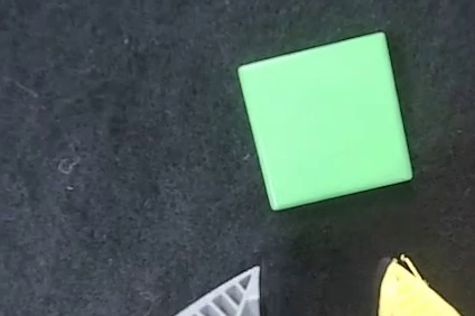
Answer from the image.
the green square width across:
4 cm
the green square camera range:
12 cm
